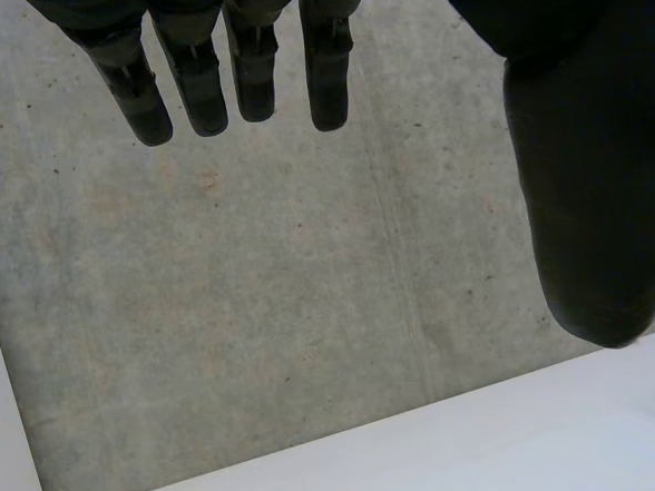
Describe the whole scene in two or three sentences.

A dark robotic hand reaches in from the top of the view, with four fingertips on the left and a large thumb on the right. Below it is a mottled, bare surface with a few small specks and faint streaks. Smooth pale areas border it along the bottom and at the lower left corner.

Depth to pixel (411, 421), please. (Unit: cm) A rough figure will do.

63

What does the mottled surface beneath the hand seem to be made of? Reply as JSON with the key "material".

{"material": "concrete"}

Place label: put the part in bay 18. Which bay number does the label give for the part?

The label says the part goes in bay 18.

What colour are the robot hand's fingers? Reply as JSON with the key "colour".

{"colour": "black"}

